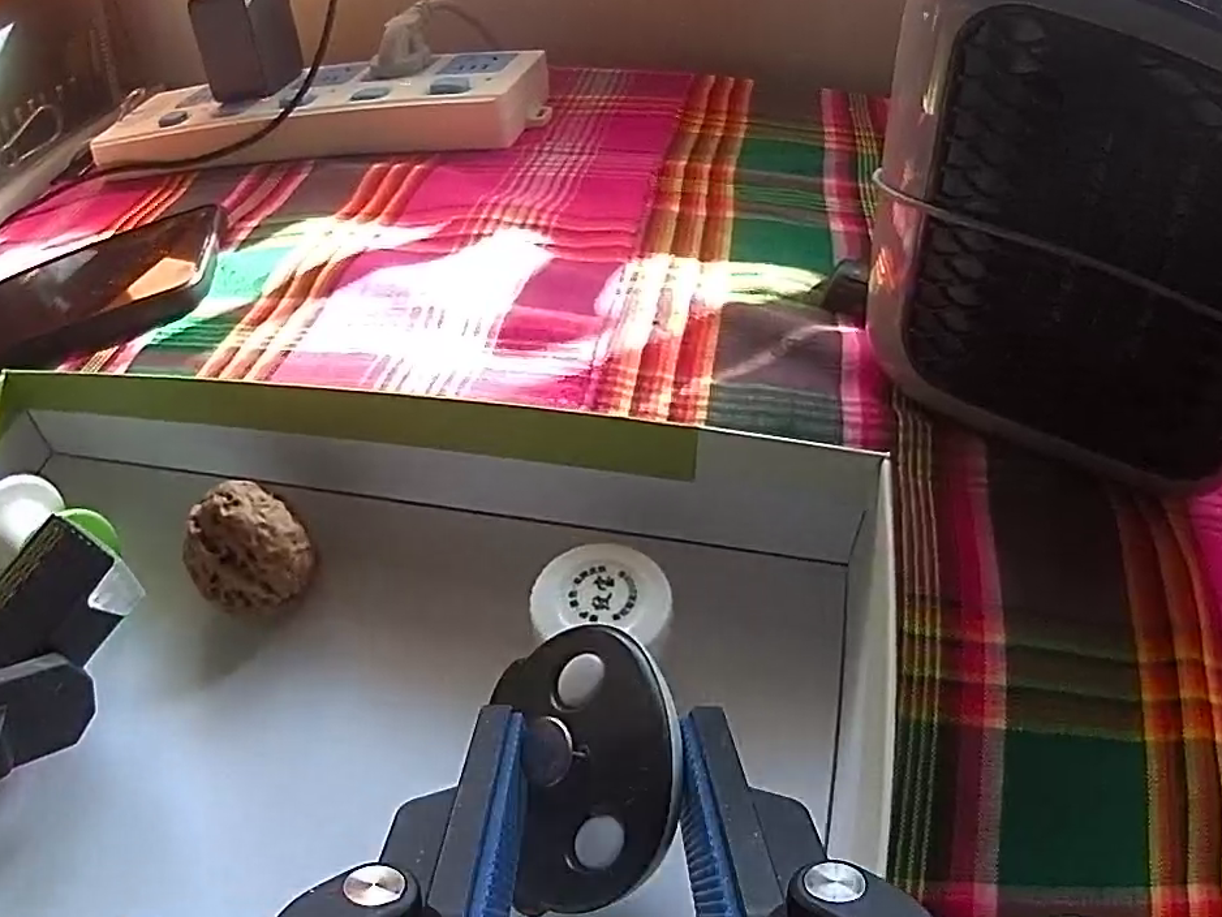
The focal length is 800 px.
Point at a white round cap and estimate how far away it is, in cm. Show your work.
Pixel: (601, 593)
Edges: (532, 589), (671, 594)
Apparent span = √((671 - 532)² + (594 - 589)²) = 139 px
True span ≈ 2.6 cm
Distance from the camera = focal length · true span / apparent span = 800 · 2.6 / 139 = 15.0 cm
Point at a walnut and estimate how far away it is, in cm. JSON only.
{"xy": [245, 550], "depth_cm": 15.6}
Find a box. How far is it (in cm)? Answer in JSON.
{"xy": [287, 765], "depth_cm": 15.0}
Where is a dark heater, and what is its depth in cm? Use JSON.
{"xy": [1119, 205], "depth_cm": 13.2}
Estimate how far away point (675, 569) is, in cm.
17.4
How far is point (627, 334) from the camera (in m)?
0.232
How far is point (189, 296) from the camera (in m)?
0.256
